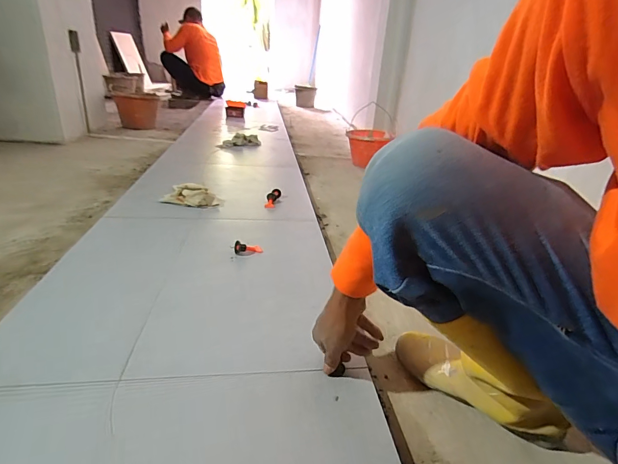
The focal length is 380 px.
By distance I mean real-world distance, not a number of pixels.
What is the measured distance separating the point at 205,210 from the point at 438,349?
80.6 centimetres

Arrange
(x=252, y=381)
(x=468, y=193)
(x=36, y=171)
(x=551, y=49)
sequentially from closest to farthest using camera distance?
(x=551, y=49), (x=468, y=193), (x=252, y=381), (x=36, y=171)

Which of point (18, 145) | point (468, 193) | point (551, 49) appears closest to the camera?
point (551, 49)

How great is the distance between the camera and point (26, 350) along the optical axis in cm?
58.2

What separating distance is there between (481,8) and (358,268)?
5.315 feet

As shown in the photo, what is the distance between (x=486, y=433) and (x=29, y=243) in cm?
105.8

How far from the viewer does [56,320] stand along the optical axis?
640 millimetres

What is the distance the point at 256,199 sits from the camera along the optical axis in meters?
1.260

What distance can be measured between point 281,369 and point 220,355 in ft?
0.328

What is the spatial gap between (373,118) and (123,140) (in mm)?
1291

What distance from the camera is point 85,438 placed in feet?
1.551

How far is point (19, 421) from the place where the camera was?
0.487 metres

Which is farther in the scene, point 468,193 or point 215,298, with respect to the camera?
point 215,298

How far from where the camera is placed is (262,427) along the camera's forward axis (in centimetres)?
50.1

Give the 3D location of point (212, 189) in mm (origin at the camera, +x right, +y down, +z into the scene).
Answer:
(-324, -145, 1294)

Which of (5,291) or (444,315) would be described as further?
(5,291)

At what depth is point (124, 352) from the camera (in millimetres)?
595

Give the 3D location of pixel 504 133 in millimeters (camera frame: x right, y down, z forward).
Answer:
(167, -84, 314)

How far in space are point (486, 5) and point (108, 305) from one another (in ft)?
5.817

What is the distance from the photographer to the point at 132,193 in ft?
3.992

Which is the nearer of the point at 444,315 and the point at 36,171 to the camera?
the point at 444,315

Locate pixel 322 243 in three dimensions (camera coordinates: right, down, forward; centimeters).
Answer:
(3.9, 3.2, 105.5)

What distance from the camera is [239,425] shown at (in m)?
0.501
